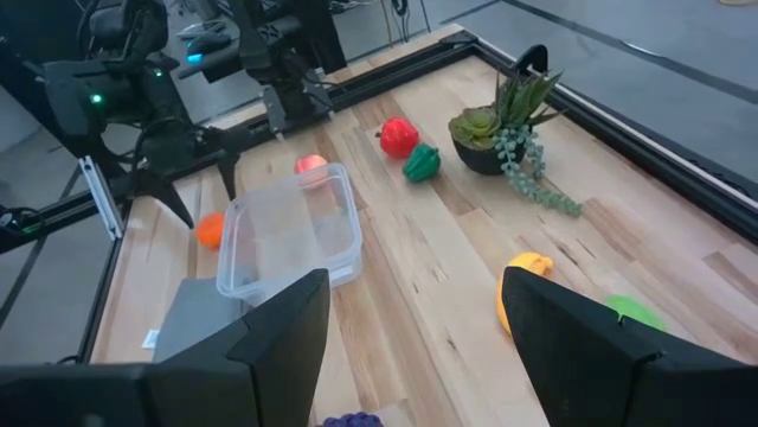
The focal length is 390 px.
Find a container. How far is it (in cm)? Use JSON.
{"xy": [290, 223], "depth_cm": 56.0}
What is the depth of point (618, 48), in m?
2.252
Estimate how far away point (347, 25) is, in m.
3.409
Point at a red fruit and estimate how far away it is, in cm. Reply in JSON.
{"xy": [398, 138], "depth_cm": 56.7}
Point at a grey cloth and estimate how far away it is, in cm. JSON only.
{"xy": [201, 312], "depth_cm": 46.4}
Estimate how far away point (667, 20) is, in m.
2.290
